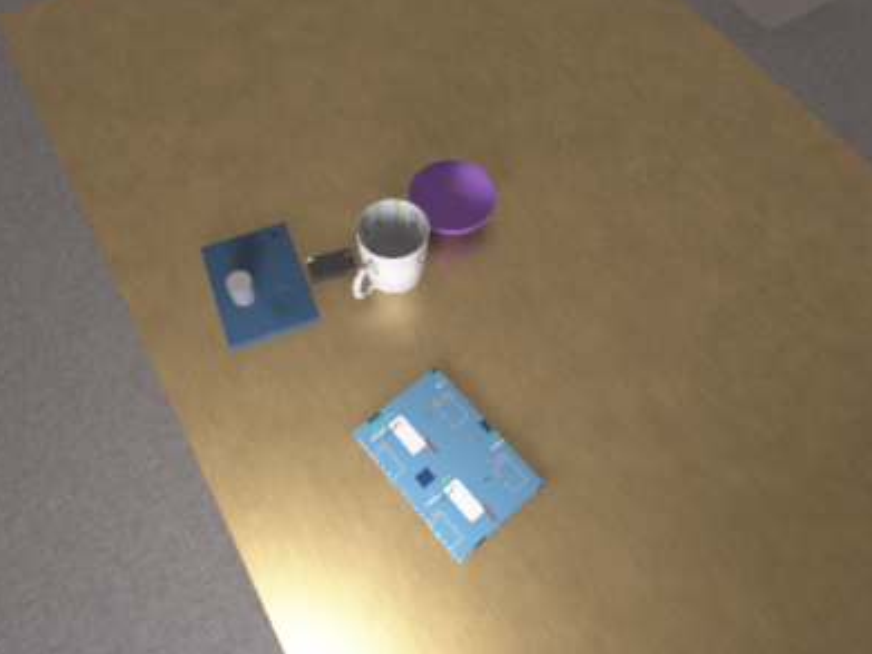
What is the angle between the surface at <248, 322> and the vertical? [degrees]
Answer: 90
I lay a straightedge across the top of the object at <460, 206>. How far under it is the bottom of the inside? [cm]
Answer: 3.6
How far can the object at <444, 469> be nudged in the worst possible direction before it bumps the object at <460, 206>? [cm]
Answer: 19.9
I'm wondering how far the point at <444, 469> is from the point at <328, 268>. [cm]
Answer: 32.9
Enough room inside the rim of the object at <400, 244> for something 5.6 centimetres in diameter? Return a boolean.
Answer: true
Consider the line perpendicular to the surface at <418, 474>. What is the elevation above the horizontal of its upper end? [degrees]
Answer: 90
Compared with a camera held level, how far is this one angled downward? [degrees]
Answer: 63
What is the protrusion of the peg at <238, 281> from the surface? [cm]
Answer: 3.8
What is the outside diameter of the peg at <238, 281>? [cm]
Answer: 3.4
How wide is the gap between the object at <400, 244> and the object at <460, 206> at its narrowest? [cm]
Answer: 2.2
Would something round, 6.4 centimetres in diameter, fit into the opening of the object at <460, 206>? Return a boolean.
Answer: true
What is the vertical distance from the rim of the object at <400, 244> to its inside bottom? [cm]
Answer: 9.9
